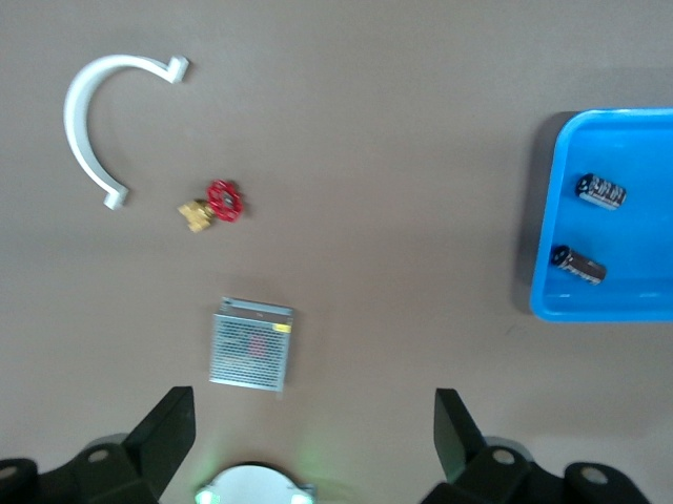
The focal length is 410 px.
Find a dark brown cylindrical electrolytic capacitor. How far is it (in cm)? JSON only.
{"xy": [571, 261], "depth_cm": 50.1}
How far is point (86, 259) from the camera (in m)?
0.55
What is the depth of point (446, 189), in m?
0.50
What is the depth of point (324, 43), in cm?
44.9
